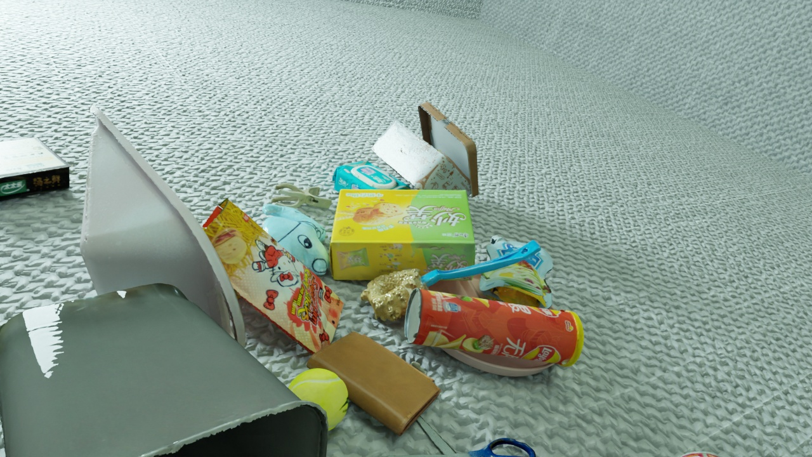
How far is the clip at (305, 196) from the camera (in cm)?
99.9
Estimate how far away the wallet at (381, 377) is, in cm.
66.9
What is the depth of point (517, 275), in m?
0.89
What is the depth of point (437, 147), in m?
1.03
